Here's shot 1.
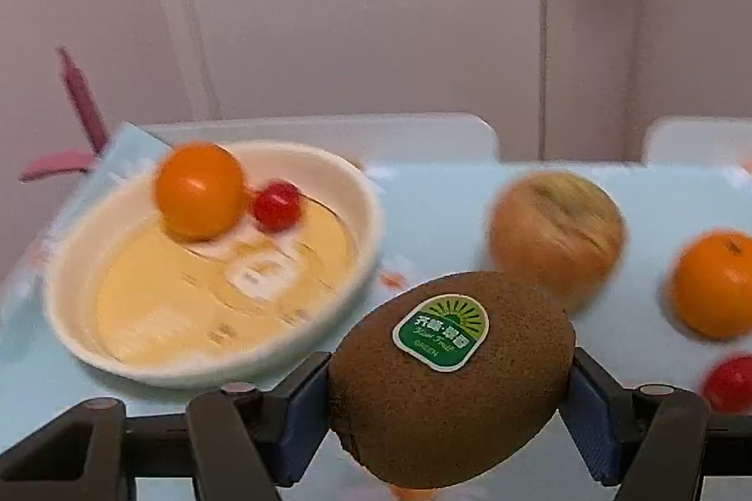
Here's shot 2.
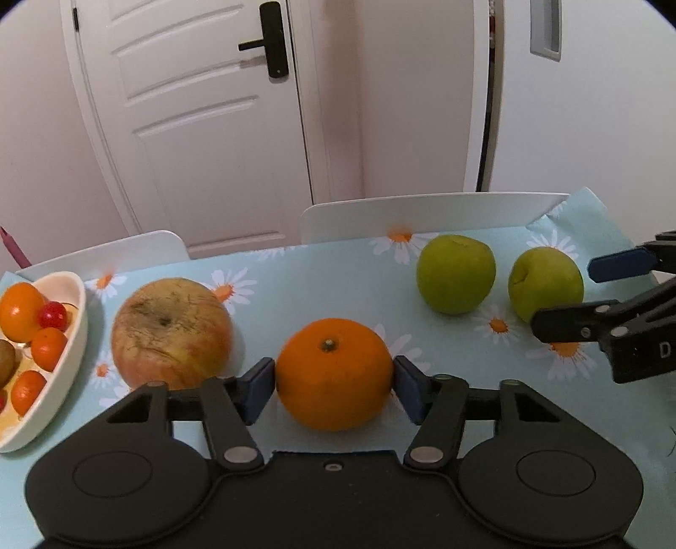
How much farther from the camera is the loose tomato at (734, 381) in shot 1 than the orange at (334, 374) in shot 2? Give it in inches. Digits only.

4.9

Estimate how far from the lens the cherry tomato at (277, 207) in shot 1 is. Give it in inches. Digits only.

14.4

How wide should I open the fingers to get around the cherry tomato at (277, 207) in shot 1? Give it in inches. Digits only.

1.3

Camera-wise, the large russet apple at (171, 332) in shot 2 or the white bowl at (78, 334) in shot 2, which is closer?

large russet apple

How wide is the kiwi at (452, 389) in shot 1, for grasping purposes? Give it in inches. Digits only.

2.3

